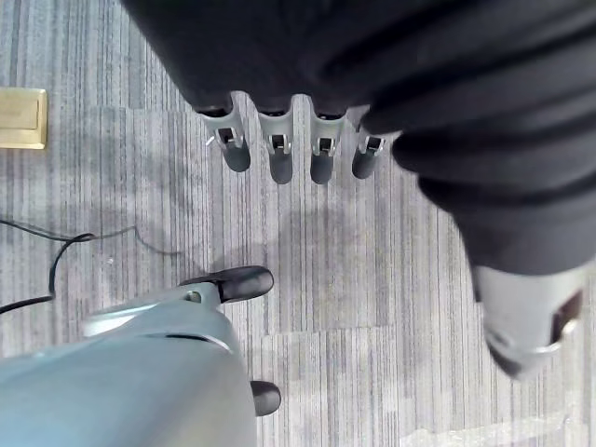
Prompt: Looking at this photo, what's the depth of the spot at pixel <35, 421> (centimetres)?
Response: 8.0 cm

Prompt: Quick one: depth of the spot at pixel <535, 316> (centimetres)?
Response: 8.4 cm

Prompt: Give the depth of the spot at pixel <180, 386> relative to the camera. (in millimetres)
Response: 116 mm

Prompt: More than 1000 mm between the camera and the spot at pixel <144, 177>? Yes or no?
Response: no

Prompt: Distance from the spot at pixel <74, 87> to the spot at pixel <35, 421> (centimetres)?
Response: 70.2 cm

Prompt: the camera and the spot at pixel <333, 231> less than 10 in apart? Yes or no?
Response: no

